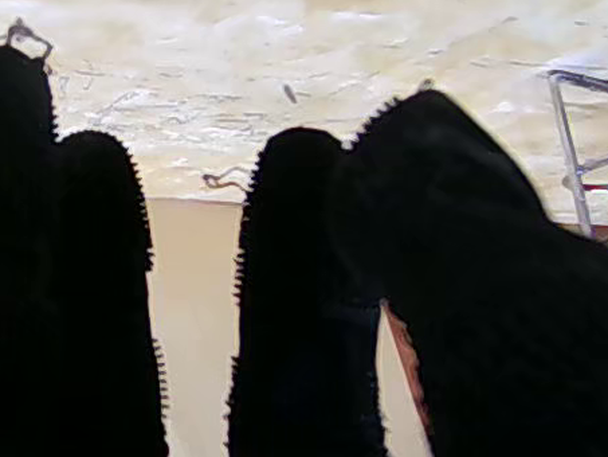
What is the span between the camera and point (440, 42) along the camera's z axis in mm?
225

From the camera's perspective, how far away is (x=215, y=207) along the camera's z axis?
1.306ft

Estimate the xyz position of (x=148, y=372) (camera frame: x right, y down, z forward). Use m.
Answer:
(-0.023, 0.022, 0.110)

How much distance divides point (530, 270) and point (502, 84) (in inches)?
8.31

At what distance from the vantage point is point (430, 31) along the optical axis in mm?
218

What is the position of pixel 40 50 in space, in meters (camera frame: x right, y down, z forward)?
(-0.073, -0.050, 0.193)

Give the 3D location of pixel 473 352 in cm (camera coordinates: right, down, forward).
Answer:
(1.3, 1.0, 6.8)

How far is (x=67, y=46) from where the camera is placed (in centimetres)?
19.4

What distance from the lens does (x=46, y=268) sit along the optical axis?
3.39 inches

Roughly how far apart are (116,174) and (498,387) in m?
0.067

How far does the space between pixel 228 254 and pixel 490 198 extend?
12.84 inches

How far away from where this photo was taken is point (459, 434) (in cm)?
6.9

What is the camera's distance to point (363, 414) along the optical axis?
0.110 m

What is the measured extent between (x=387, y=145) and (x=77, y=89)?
17.1 centimetres

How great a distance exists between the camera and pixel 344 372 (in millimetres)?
110

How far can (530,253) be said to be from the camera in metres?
0.069
